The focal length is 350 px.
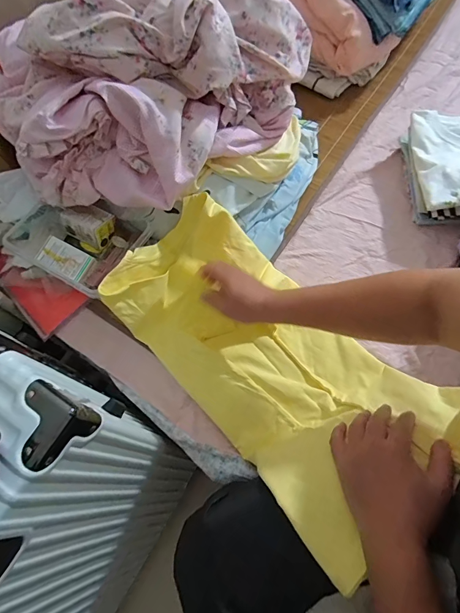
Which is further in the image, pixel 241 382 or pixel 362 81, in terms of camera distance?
pixel 362 81

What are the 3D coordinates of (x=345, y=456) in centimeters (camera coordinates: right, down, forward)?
(12.3, 15.6, 38.2)

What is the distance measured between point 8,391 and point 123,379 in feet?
0.877

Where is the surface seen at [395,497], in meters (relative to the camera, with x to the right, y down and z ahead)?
(0.153, 0.175, 0.336)

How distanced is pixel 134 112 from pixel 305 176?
35.7cm

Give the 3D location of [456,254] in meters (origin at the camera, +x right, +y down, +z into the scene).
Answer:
(0.407, -0.095, 0.609)

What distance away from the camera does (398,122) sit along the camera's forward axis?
751 mm

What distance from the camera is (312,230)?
2.185ft

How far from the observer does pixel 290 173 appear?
0.656m

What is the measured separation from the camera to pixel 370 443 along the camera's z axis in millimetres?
372

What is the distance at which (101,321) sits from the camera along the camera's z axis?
0.642 m

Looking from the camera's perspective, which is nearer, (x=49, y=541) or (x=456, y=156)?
(x=49, y=541)

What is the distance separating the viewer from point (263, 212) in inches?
25.09

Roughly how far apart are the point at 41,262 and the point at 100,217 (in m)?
0.119

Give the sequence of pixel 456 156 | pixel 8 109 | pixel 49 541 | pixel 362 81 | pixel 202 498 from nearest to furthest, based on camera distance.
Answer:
pixel 49 541 < pixel 8 109 < pixel 456 156 < pixel 362 81 < pixel 202 498

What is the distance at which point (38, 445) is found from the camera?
1.067 ft

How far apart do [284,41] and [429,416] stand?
21.84 inches

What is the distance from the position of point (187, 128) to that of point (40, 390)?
0.397 meters

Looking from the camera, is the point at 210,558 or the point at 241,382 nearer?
the point at 210,558

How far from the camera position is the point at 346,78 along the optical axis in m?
0.792

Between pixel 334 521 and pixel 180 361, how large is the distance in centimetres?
31.0

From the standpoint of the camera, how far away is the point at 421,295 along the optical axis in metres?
0.345

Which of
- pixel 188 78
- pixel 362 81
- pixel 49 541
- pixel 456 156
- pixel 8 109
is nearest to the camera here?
pixel 49 541
